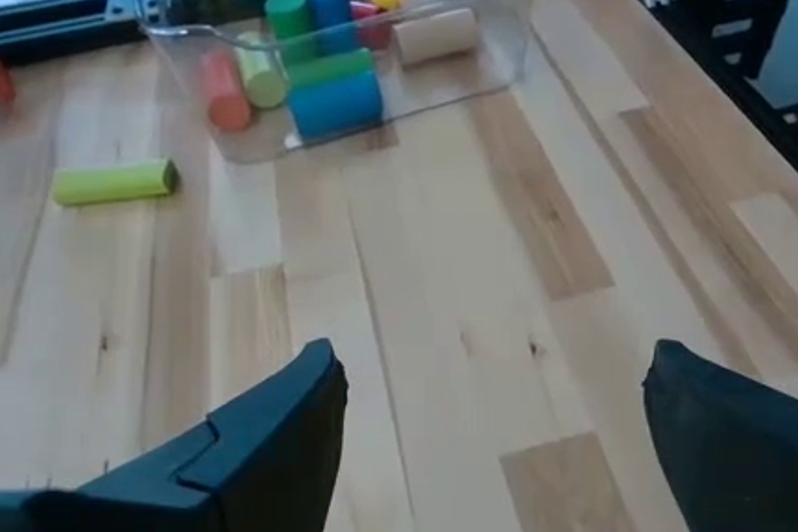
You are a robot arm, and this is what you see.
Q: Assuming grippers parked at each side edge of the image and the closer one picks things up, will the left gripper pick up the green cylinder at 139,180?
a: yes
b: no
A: a
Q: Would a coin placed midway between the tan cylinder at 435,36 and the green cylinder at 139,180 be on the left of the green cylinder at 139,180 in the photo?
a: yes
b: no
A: b
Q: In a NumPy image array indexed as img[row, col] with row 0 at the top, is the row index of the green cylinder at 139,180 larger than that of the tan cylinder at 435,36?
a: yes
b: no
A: a
